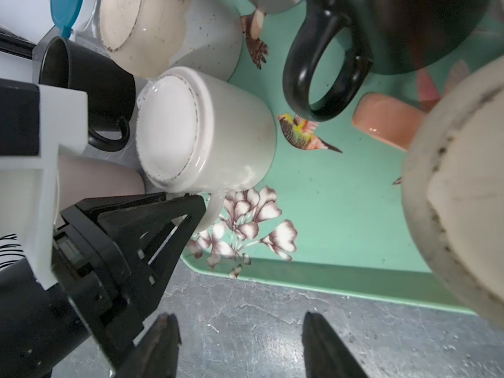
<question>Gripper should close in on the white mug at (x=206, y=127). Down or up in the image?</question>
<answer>up</answer>
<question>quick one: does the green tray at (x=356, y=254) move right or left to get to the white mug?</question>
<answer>left</answer>
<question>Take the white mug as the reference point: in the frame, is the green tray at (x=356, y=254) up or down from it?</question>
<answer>down</answer>
